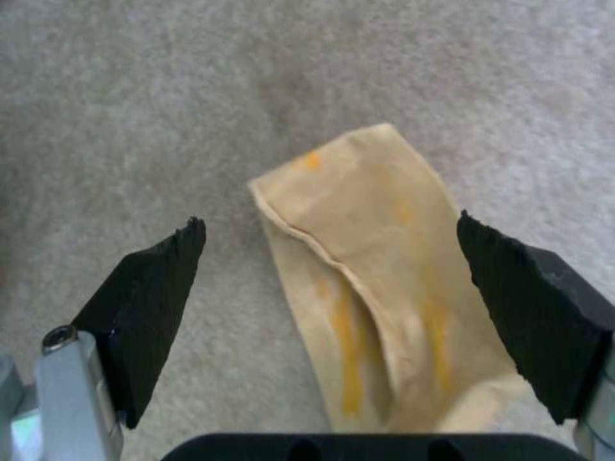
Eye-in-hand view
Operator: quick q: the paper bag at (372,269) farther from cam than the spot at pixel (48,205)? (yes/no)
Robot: no
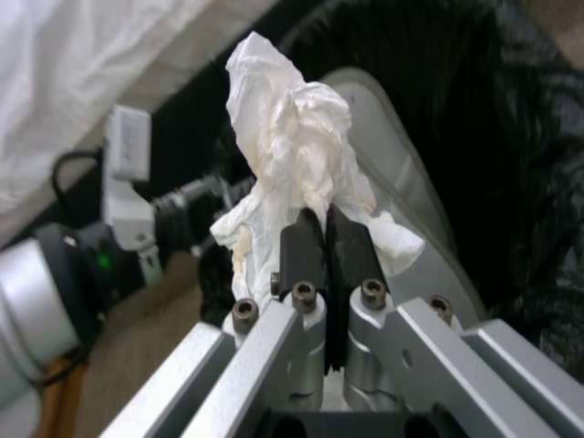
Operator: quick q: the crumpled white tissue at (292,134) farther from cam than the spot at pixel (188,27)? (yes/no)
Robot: no
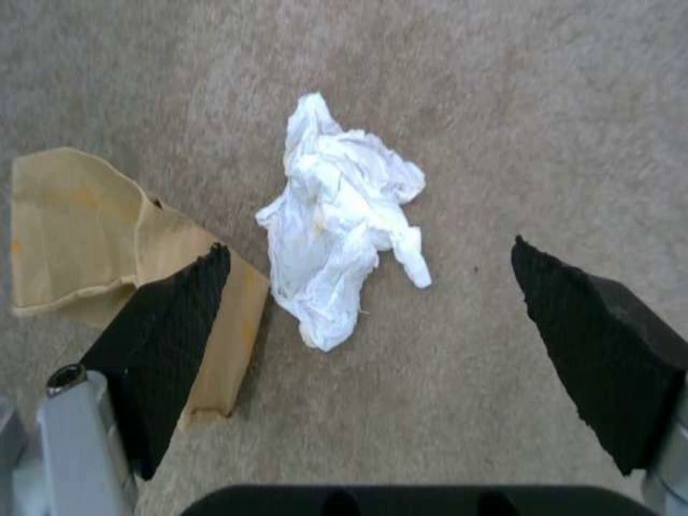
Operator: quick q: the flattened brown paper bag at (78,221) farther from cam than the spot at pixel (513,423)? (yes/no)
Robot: yes
